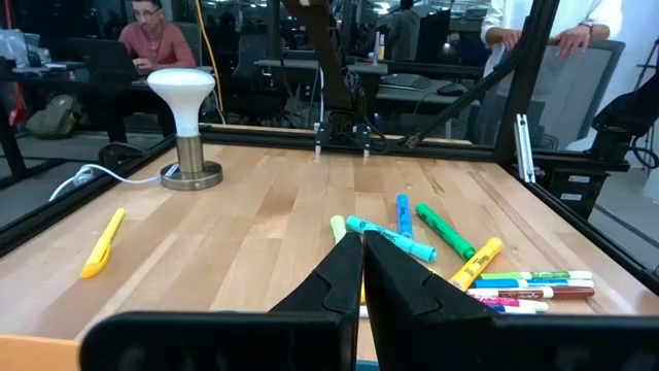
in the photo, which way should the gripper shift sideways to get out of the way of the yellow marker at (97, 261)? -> right
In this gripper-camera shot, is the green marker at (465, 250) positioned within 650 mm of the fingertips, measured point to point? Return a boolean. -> true
